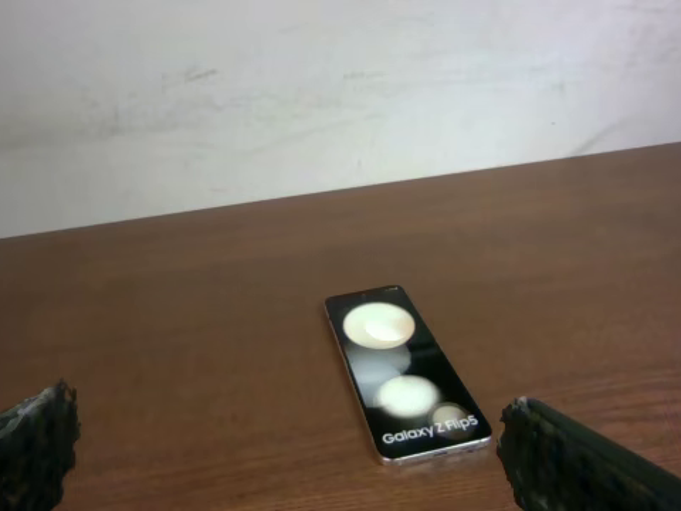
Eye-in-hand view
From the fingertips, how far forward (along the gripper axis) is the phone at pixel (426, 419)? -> 14 centimeters
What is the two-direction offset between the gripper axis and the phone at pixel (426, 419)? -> Right 8 centimeters, then down 15 centimeters
